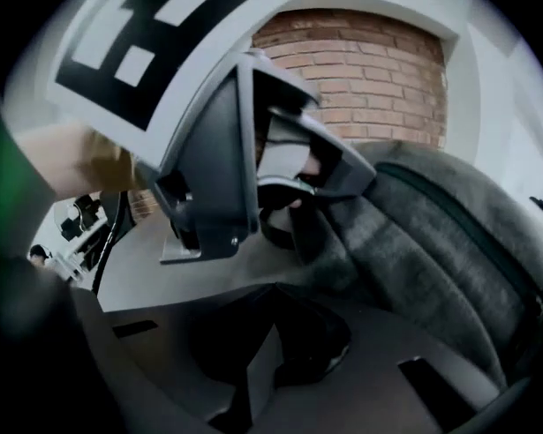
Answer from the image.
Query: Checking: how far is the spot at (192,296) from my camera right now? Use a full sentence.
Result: The estimated depth of the spot at (192,296) from the camera is 17.1 cm.
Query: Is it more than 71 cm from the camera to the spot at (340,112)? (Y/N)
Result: N
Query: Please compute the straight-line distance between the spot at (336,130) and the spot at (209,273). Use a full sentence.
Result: Between the spot at (336,130) and the spot at (209,273), the distance is 60.6 cm.
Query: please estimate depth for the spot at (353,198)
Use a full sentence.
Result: Seen from the camera, the spot at (353,198) lies at a depth of 10.9 cm.
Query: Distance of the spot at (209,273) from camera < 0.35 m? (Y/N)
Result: Y
